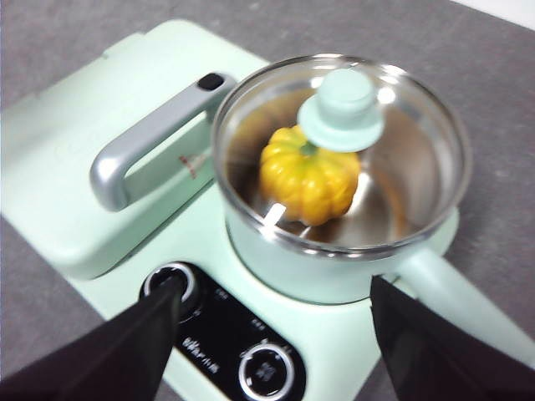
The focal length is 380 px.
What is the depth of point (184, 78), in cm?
35.2
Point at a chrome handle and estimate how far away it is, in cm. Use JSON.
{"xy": [146, 138], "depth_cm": 26.2}
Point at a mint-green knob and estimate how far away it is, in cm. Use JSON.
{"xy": [342, 109], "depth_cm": 19.8}
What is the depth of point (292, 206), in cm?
27.6
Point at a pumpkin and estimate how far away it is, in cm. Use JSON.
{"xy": [308, 185], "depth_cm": 26.8}
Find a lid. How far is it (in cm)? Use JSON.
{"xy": [343, 159], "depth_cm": 27.5}
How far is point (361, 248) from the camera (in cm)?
19.3
